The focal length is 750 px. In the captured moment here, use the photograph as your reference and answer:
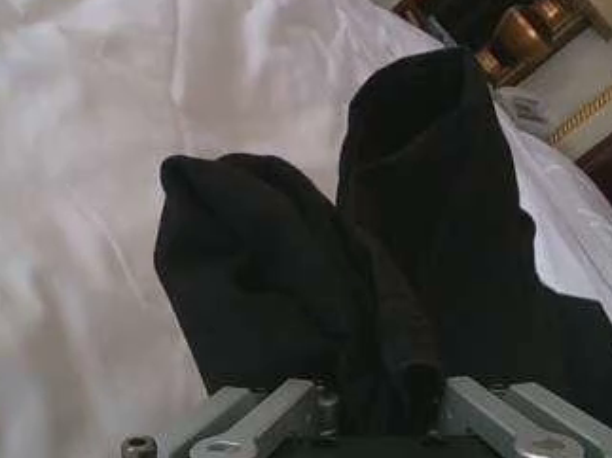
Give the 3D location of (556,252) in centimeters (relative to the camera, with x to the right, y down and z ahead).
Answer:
(35.6, 3.3, 106.0)

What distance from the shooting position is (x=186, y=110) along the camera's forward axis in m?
0.524

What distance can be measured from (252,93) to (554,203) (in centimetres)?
76.0

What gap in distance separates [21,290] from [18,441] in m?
0.067

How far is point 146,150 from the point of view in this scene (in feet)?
1.400

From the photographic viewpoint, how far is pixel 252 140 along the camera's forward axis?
1.939 ft

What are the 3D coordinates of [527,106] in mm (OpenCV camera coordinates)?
(730, -403, 2438)

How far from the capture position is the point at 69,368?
292 mm

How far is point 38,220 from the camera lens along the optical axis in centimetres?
33.5

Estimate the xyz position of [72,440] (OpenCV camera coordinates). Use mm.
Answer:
(-83, 76, 273)

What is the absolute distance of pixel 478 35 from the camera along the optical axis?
3.778 metres

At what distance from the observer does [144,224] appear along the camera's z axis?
0.384m

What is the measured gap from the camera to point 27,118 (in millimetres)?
378

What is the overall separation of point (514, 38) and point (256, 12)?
2.011 meters

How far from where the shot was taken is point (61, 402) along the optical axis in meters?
0.280
